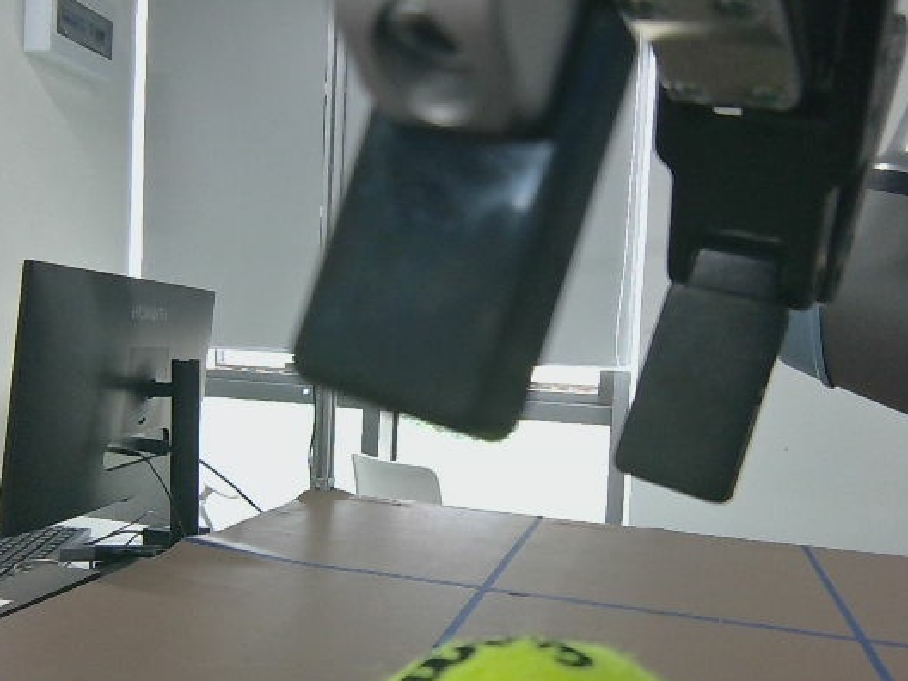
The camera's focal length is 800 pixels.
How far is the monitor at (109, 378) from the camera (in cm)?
106.4
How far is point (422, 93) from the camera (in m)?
0.083
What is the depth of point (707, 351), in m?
0.185
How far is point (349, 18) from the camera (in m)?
0.081
